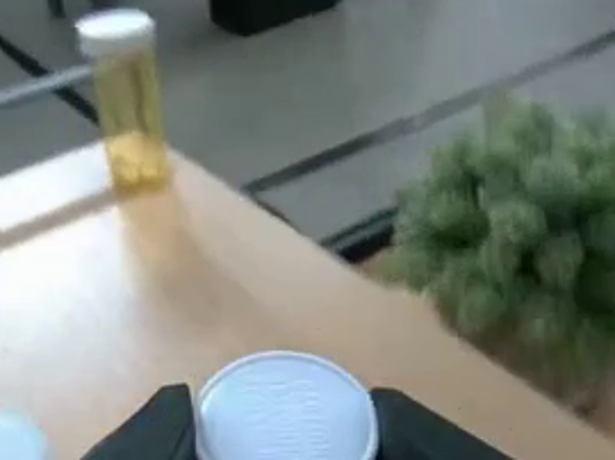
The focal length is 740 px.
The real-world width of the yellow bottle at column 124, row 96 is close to 0.9 inches.
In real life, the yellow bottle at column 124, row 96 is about 2.6 inches long.
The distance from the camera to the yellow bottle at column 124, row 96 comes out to 10.4 inches.
